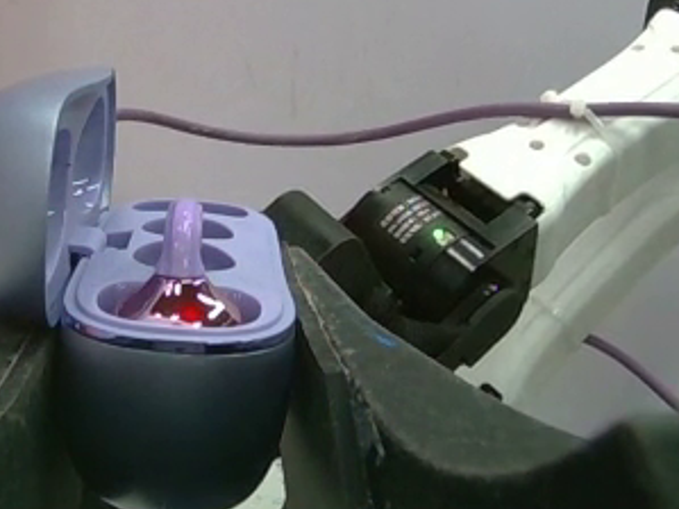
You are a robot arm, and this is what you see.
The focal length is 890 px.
### How far off is the spot at (187, 401) from whoever took this picture, in cm?
approximately 9.9 centimeters

### How far does the spot at (246, 219) lie from the point of view of this shot, in cm?
approximately 13.4 centimeters

### The spot at (543, 287) or the spot at (260, 437): which one is nearer the camera?
the spot at (260, 437)

